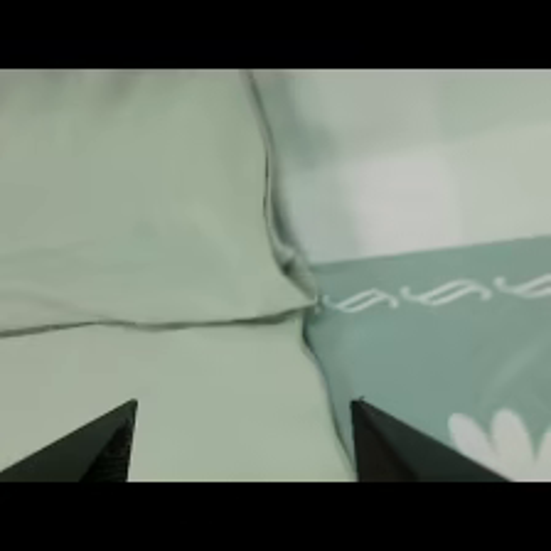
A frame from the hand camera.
range to point [303, 202] ... 24.4 cm.
point [357, 325] depth from viewpoint ... 25.6 cm.
point [293, 232] z-depth ... 25.3 cm.
point [284, 126] camera range ... 23.5 cm.
point [303, 234] depth ... 25.1 cm.
range to point [43, 360] ... 38.2 cm.
3D dist point [43, 360] to point [293, 232] ... 21.5 cm.
point [188, 318] depth from viewpoint ... 30.1 cm.
